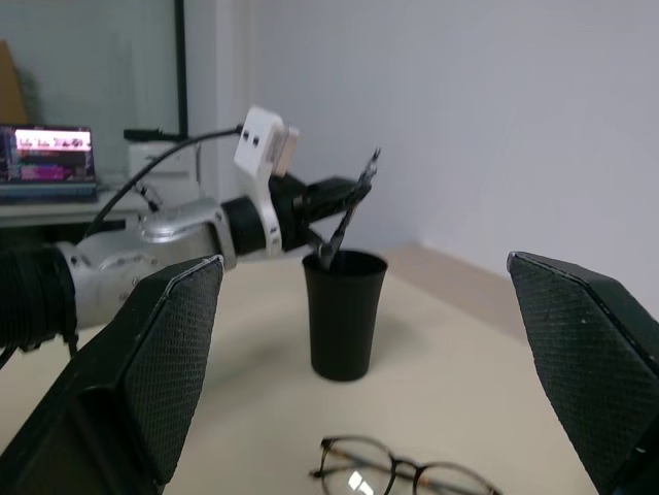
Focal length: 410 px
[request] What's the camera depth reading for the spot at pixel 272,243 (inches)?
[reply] 13.2 in
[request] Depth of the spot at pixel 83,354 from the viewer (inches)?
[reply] 2.4 in
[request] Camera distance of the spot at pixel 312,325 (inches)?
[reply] 15.5 in
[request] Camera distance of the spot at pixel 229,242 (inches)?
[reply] 12.4 in
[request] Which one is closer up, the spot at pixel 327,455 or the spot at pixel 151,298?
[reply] the spot at pixel 151,298
